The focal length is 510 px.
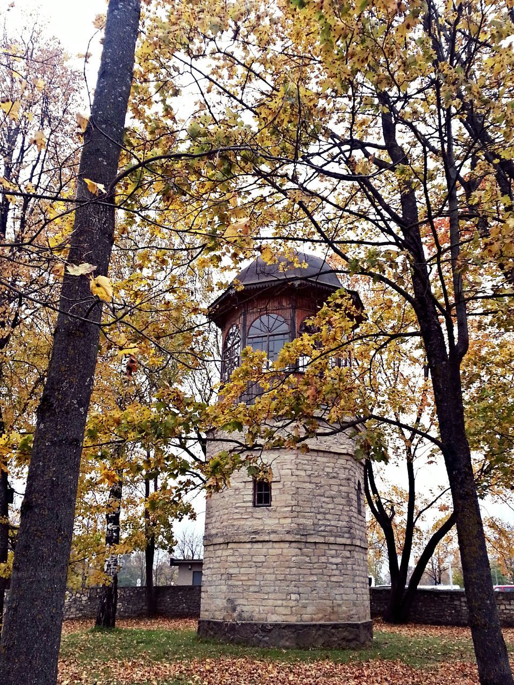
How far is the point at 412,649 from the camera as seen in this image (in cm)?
1205

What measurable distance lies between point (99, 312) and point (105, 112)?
158 cm

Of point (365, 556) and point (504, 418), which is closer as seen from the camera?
point (504, 418)

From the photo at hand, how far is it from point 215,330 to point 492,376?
6.22 m

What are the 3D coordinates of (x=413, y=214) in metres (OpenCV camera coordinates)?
(2.23, -1.83, 7.28)

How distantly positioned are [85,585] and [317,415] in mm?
7754

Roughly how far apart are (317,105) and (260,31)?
3.24ft

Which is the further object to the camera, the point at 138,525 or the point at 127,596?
the point at 127,596

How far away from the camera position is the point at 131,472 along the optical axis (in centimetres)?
541

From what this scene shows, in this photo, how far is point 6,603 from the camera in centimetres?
279

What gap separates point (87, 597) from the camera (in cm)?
2191

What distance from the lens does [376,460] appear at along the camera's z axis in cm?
617

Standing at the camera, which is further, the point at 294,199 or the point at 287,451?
the point at 287,451

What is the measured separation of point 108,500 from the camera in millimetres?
11648

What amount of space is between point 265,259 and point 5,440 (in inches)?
104

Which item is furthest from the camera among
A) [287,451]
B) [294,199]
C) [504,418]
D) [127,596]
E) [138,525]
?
[127,596]

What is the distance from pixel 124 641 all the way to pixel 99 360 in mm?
7309

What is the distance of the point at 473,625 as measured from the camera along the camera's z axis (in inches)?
206

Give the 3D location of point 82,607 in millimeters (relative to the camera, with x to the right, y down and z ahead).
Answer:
(-7347, 11161, 21516)

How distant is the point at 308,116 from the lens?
17.4 ft

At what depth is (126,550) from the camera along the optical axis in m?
12.2

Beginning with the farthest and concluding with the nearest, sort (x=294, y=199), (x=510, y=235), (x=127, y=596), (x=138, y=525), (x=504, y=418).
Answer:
(x=127, y=596) → (x=138, y=525) → (x=504, y=418) → (x=294, y=199) → (x=510, y=235)

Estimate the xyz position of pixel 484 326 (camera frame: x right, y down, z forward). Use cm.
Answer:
(433, -31, 973)
